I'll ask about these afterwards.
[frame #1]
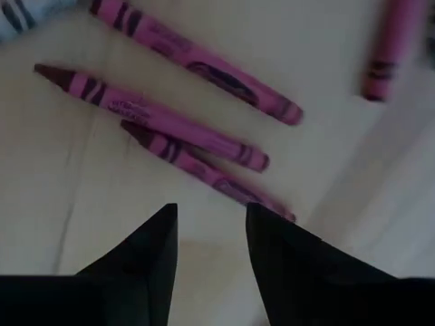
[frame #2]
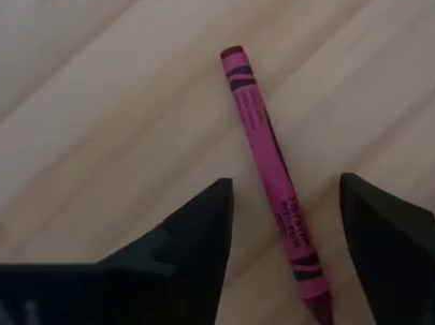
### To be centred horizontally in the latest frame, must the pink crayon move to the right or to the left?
left

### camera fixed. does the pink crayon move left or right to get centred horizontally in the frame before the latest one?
right

